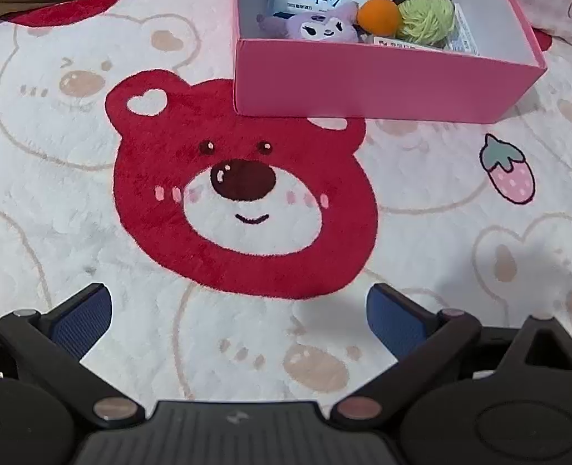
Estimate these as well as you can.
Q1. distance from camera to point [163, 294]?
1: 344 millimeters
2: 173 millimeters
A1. 1

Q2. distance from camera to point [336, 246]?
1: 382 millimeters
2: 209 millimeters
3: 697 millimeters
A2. 1

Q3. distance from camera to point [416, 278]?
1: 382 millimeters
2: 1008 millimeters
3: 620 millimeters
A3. 1

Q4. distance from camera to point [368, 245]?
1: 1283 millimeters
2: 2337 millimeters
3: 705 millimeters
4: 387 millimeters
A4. 4

